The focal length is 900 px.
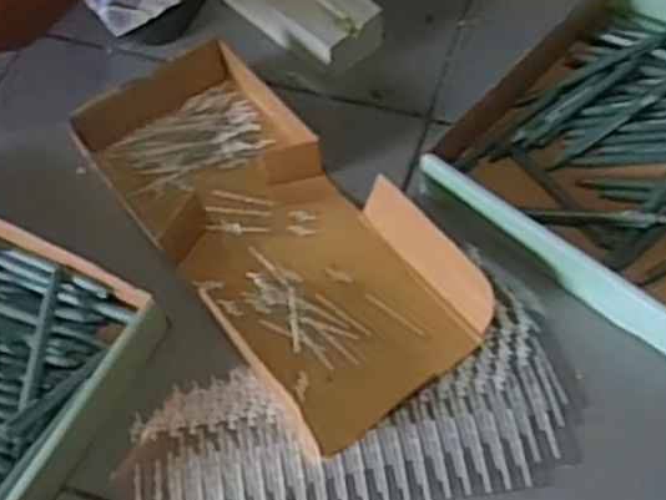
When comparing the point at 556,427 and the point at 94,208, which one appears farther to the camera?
the point at 94,208

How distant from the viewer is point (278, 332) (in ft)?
2.270

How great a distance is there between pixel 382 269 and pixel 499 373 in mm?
123

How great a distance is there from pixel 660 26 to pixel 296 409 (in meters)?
0.486

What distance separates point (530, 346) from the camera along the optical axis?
0.683 m

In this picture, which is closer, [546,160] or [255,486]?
[255,486]

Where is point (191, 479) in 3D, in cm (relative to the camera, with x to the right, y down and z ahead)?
(-10.0, 16.2, 63.7)

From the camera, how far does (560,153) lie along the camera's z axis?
0.767 metres

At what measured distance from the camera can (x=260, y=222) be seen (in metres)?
0.758

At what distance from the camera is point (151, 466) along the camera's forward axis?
642 millimetres

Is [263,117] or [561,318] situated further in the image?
[263,117]

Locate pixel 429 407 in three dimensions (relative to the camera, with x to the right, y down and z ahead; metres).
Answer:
(0.071, 0.115, 0.659)

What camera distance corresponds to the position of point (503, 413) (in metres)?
0.653

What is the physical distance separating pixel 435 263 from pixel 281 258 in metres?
0.126

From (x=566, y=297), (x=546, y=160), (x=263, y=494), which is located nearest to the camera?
(x=263, y=494)

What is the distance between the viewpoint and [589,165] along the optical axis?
76.2 centimetres

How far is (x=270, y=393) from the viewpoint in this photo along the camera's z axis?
0.666 metres

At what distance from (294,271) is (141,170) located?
17.9cm

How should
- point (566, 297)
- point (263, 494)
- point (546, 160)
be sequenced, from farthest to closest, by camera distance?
1. point (546, 160)
2. point (566, 297)
3. point (263, 494)

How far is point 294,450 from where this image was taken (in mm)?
645

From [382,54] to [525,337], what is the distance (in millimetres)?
333

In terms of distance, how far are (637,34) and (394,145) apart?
0.246m

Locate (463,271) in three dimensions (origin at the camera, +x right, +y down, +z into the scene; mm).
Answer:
(99, 16, 679)
